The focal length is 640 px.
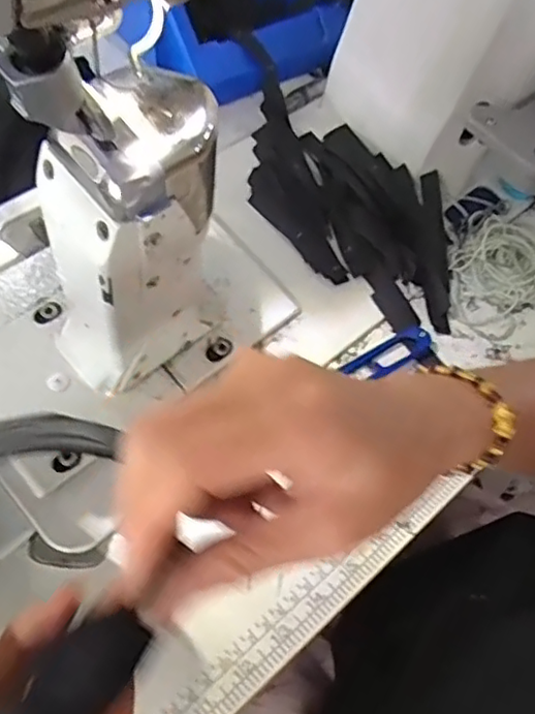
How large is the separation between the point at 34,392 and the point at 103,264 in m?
0.142

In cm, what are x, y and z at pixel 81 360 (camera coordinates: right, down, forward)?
(-11.2, 0.2, 38.8)

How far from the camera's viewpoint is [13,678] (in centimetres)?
21.8

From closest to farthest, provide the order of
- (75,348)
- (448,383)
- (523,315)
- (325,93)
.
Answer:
(448,383), (75,348), (523,315), (325,93)

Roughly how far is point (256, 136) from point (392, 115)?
0.105 metres

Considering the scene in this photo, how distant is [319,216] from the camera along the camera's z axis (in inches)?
18.31

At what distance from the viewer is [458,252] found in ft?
1.538

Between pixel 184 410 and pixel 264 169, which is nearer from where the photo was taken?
pixel 184 410

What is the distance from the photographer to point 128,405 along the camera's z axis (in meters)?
0.386

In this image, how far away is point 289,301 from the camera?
43.5cm

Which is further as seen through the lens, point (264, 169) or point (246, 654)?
point (264, 169)

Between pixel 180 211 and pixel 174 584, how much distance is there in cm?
16.3

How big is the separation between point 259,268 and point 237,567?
285mm

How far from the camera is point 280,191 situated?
471mm

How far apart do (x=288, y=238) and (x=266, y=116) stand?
0.363 ft

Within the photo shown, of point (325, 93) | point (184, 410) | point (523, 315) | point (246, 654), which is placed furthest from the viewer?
point (325, 93)

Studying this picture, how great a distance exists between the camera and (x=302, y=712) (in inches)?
18.71

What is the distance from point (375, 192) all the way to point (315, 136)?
73mm

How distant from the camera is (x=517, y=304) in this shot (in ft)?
1.484

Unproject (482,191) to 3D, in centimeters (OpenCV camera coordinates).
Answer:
(17.1, -13.1, 50.2)

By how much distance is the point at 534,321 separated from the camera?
17.62 inches

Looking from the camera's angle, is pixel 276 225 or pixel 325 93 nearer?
pixel 276 225

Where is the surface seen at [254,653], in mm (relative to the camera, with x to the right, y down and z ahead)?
(-7, 156, 333)
